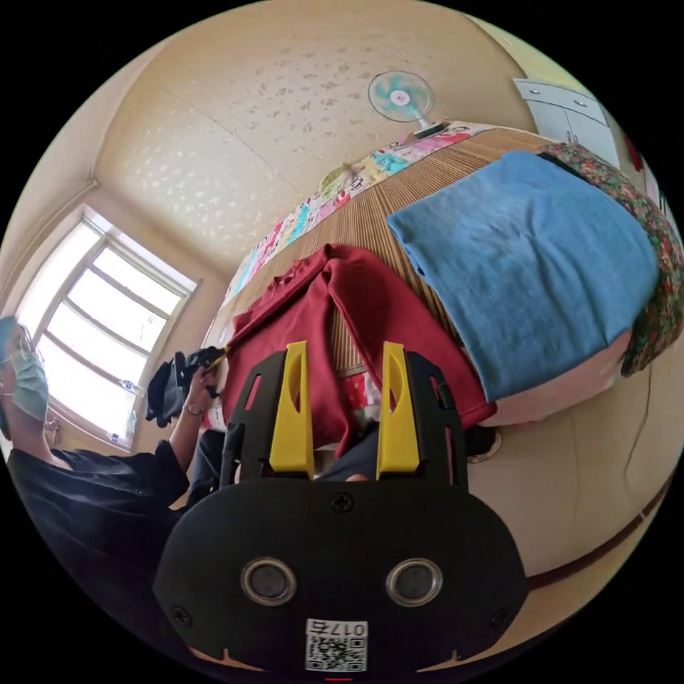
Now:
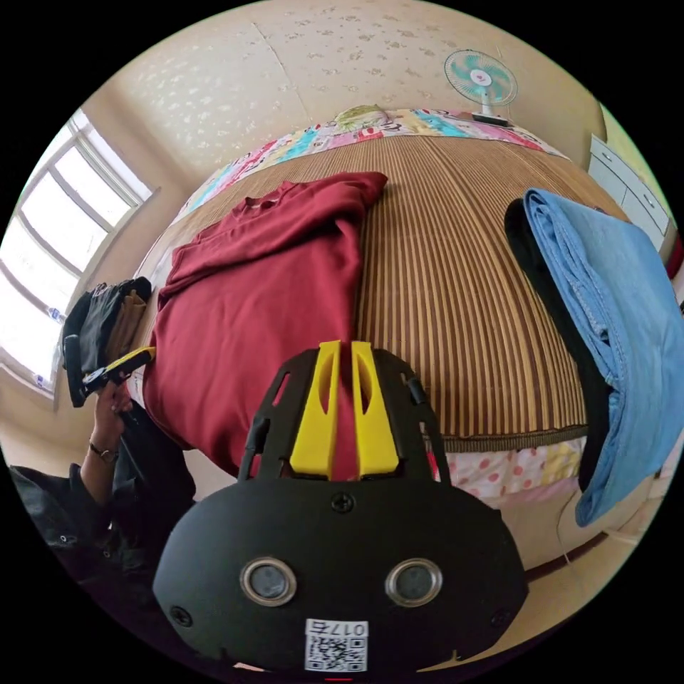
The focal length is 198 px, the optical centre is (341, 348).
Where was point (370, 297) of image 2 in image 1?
[333, 323]
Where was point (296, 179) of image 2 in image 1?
[301, 256]
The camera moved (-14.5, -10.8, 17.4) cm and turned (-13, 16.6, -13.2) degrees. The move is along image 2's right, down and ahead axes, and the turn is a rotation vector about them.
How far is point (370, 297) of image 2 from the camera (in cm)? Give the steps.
Match in image 1: (333, 323)
Lens distortion: small
With the camera's turn undone = (333, 323) rotated by (13, -16.6, 13.2) degrees = (284, 264)
Shift in x = 284 − 370 = -86 px
Pixels from centre = 284 − 341 = -57 px
Depth = (focal length × move right − pixels from centre × move ahead) / shift = (198 × (-14.5) − (-57) × 17.4) / (-86) = (-2871 − (-991.8)) / (-86) = -1879.2 / (-86) = 21.9 cm
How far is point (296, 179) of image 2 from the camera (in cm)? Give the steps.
Match in image 1: (301, 256)
Lens distortion: too large to triangulate
Depth ≈ 44.1 cm
